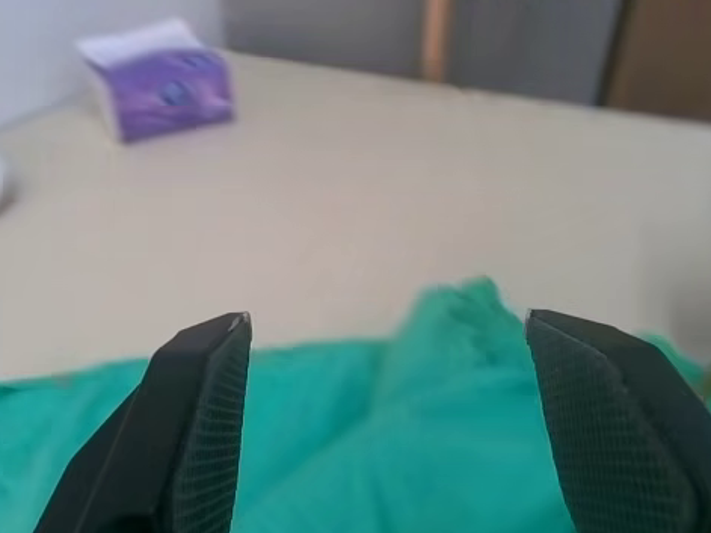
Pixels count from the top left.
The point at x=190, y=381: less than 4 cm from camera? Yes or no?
no
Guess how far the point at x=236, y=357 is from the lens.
9.4 cm
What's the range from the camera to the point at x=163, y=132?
60.5 cm
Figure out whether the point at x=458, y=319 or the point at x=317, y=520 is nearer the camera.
the point at x=317, y=520
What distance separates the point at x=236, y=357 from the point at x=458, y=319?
22.8 cm
